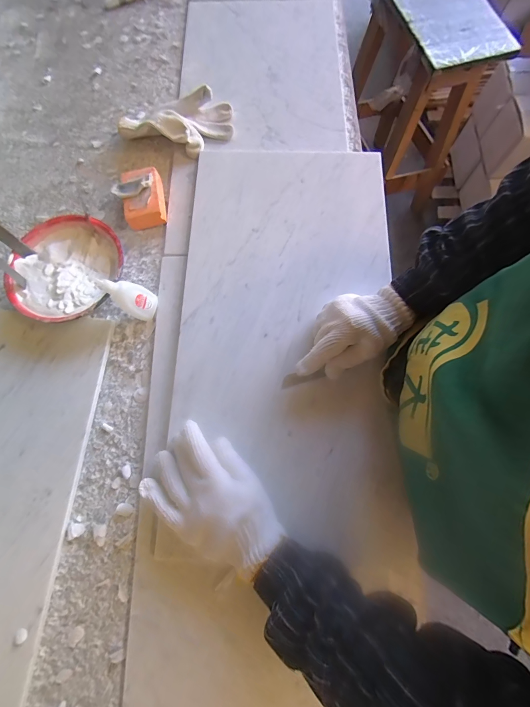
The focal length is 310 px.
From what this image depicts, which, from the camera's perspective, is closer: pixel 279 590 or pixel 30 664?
pixel 279 590

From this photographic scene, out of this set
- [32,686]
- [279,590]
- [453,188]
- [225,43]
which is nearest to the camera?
[279,590]

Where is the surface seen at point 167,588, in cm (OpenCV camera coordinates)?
(-11.4, 27.4, 36.5)

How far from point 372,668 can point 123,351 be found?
17.08 inches

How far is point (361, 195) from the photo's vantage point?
0.50 meters

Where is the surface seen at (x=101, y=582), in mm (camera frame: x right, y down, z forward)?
(-197, 277, 376)

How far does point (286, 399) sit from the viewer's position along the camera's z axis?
1.366ft

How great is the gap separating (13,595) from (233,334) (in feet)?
1.33

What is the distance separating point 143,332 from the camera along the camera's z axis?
46.3cm

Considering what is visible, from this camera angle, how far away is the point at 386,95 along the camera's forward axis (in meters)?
1.07

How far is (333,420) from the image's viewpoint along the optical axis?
40.1 cm

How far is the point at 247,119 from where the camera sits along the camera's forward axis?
55.4cm

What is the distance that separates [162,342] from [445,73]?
3.414ft

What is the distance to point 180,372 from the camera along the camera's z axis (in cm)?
42.0

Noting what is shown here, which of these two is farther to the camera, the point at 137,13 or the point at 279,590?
the point at 137,13

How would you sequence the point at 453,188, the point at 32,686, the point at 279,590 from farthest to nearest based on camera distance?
the point at 453,188 → the point at 32,686 → the point at 279,590

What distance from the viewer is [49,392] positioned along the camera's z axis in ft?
1.41

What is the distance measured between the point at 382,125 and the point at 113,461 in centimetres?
167.6

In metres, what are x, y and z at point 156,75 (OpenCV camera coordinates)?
(-0.207, -0.529, 0.594)

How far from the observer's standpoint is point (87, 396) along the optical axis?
1.414ft

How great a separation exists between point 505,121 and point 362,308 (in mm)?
1242

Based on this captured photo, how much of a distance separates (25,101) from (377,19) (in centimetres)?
107.0

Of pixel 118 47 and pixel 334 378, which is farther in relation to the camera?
pixel 118 47
